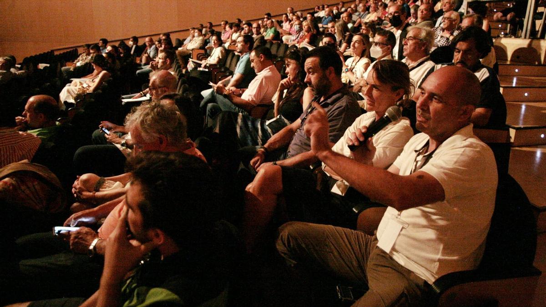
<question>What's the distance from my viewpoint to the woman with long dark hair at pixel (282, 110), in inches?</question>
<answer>108.7 inches</answer>
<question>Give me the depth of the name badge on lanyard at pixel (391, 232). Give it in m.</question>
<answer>1.393 metres</answer>
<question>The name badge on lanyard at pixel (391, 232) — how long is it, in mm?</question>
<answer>128 millimetres</answer>
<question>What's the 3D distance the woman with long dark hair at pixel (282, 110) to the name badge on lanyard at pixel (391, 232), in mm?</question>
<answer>1487 millimetres</answer>
